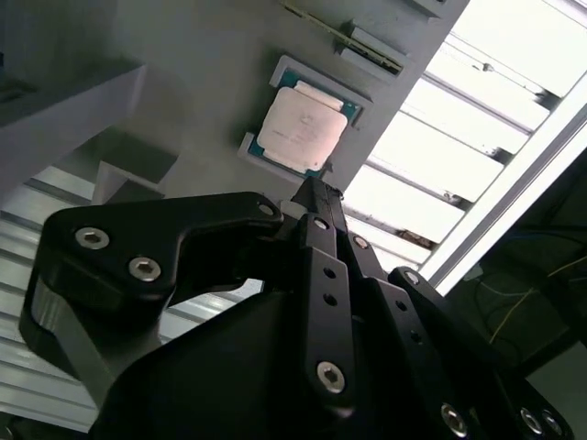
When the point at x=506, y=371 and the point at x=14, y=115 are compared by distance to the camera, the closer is the point at x=506, y=371.
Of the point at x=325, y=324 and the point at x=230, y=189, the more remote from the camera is the point at x=230, y=189.
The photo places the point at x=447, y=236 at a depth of 26.9 centimetres.
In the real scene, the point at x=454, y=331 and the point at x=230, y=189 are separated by 17.9 centimetres, point to point.
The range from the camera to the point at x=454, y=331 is 9.8 centimetres.
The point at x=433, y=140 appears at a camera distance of 23.0 centimetres.
